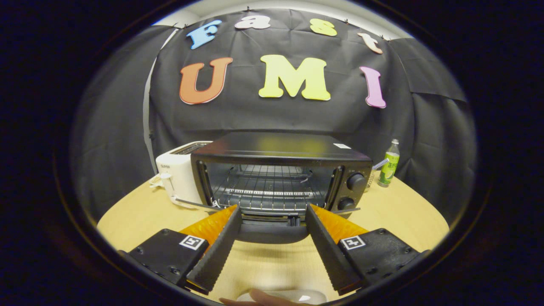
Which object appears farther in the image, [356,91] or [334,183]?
[356,91]

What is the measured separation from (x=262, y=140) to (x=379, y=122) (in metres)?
0.70

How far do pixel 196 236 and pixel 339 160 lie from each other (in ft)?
0.68

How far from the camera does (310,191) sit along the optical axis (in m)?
0.34

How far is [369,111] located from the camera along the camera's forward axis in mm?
582

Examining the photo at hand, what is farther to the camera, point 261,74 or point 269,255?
point 261,74

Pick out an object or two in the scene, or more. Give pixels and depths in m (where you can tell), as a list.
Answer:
- counter (382, 204): 0.307 m
- black cloth wall (119, 127)
- toaster oven (279, 170): 0.436 m
- white pop-up toaster (179, 174): 0.259 m
- green-labelled bottle (390, 163)
- wire rack (267, 186)

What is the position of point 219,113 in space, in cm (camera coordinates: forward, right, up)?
(59.5, -26.3, 24.5)

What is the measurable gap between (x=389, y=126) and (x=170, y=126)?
50.13 inches

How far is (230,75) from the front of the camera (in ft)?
1.83

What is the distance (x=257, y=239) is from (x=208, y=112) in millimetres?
664

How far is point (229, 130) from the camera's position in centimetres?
61.2

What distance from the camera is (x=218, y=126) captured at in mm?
606

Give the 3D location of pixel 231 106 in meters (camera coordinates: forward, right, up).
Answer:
(0.591, -0.206, 0.281)

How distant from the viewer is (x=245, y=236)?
125 millimetres

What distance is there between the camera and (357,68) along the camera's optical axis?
53.9 centimetres

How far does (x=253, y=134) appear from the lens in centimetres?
38.3
